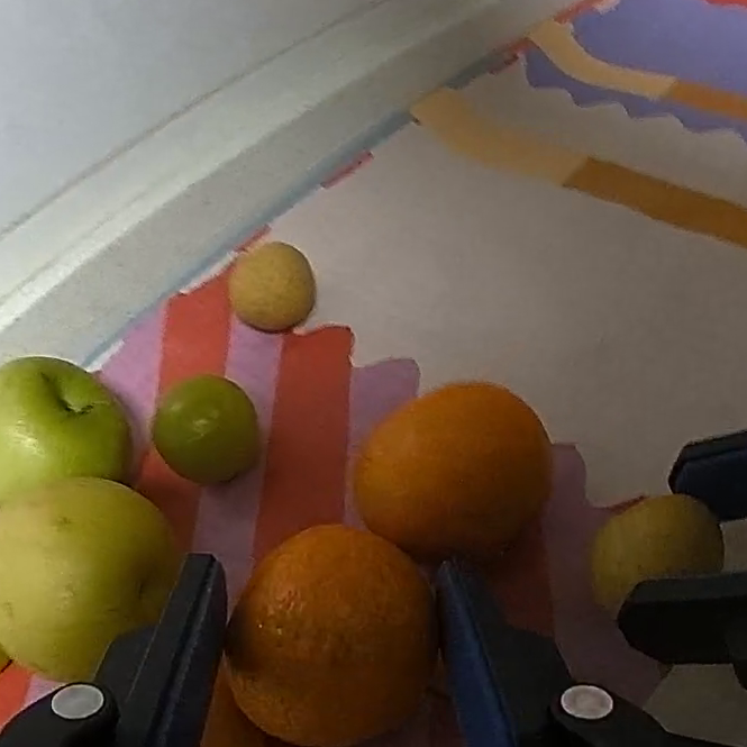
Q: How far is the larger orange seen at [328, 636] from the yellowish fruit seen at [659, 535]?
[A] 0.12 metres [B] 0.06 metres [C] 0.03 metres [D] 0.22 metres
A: [B] 0.06 metres
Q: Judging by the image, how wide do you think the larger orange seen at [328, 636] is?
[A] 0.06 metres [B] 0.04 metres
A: [B] 0.04 metres
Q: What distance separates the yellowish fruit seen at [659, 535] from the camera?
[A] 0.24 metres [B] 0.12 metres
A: [B] 0.12 metres
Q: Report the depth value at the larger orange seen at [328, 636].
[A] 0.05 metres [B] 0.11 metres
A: [B] 0.11 metres
